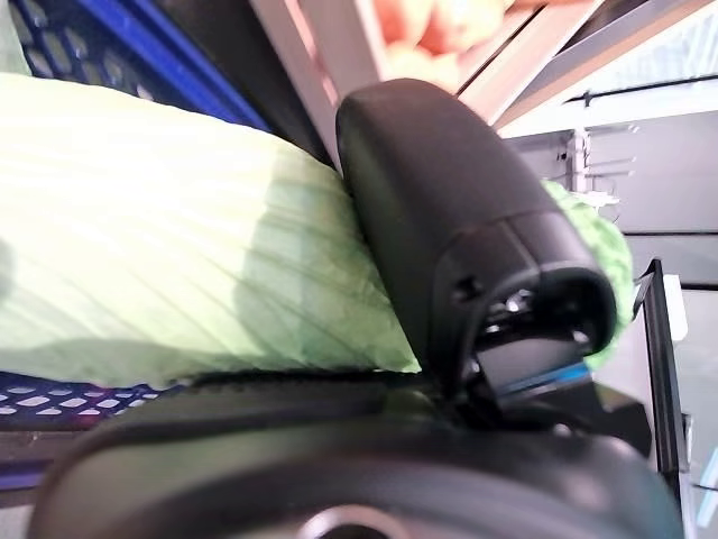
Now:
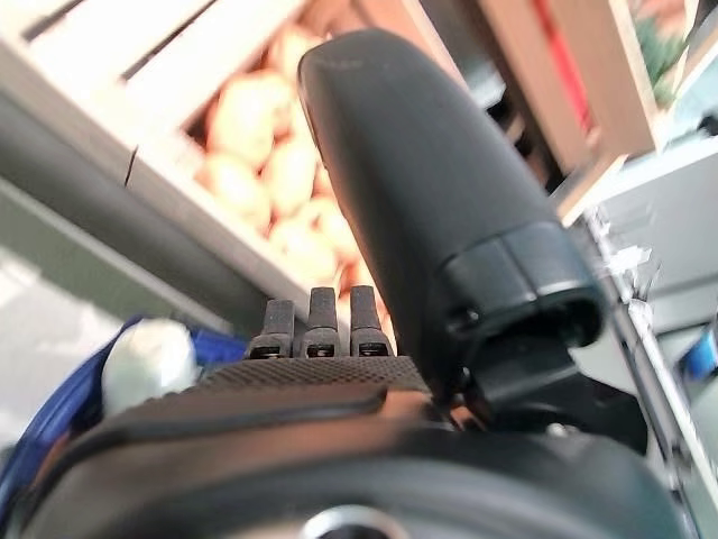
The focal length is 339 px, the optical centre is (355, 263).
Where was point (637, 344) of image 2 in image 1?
hidden
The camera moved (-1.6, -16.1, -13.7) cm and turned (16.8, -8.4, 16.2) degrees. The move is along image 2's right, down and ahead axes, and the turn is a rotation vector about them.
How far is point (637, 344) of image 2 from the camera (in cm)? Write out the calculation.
In image 1: hidden, so can't triangulate
Depth by eye ~ 114.9 cm
